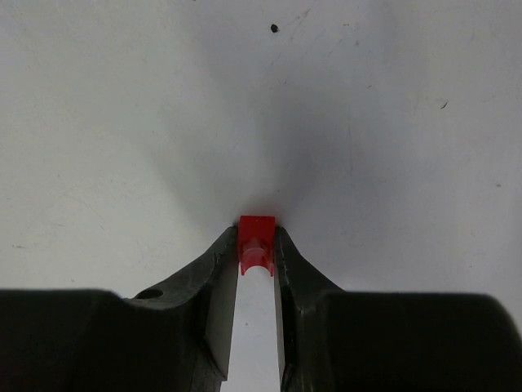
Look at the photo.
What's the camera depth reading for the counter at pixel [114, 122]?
around 11.8 cm
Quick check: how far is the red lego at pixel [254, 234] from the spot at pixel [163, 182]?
around 4.4 cm
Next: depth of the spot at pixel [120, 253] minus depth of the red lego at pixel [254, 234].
around 3.1 cm
